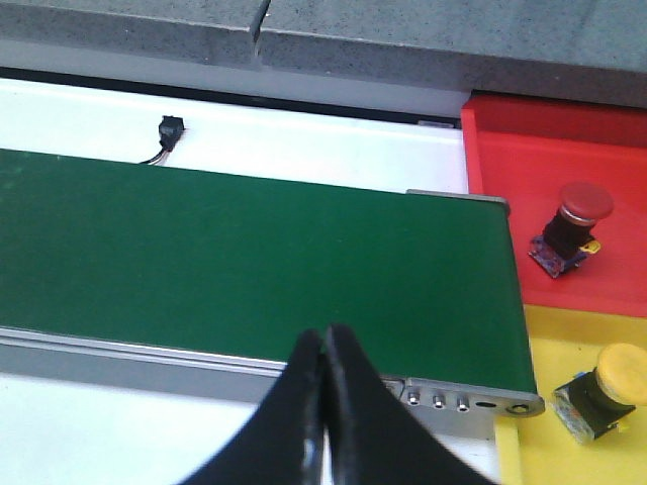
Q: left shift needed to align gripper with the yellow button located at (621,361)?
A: No.
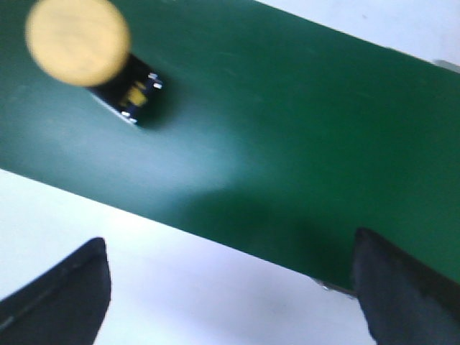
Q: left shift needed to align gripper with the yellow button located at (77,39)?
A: Yes.
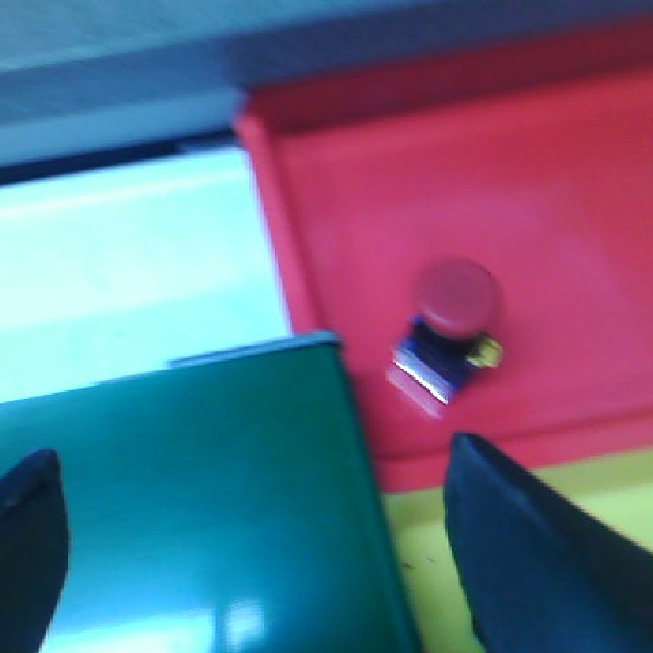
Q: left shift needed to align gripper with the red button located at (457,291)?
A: No.
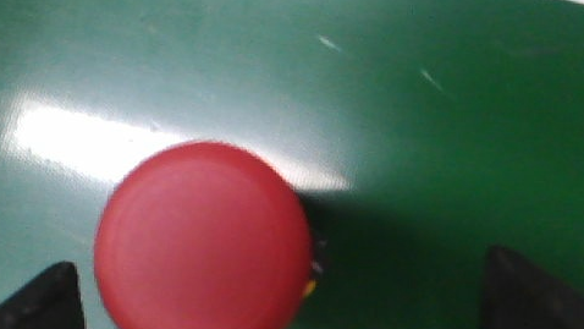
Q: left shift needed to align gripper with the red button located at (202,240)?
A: Yes.
